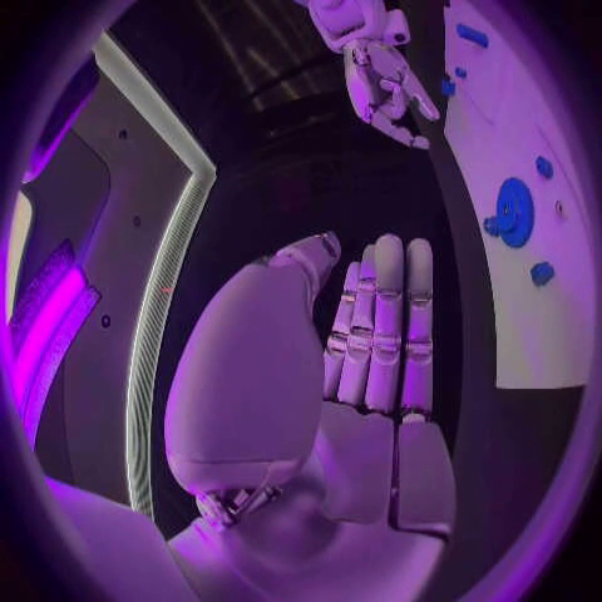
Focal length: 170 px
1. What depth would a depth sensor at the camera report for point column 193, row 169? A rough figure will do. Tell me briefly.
The distance between the lens and point column 193, row 169 is 38 inches.
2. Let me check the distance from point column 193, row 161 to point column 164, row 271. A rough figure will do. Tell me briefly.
A string stretched from point column 193, row 161 to point column 164, row 271 would measure 27 inches.
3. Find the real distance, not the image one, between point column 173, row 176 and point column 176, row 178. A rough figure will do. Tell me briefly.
distance from point column 173, row 176 to point column 176, row 178 is roughly 1 inch
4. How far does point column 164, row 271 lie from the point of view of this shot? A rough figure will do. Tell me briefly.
Point column 164, row 271 sits 36 inches from the camera.
